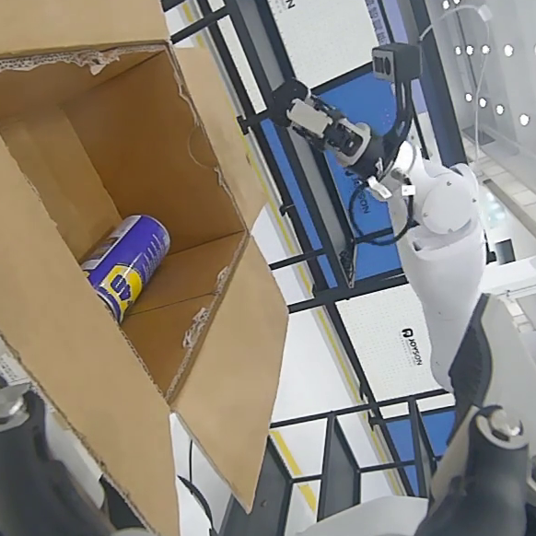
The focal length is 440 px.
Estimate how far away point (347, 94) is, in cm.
296.8
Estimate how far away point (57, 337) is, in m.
0.18
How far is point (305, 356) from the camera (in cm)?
316.4
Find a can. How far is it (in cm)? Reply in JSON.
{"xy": [126, 263], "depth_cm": 44.4}
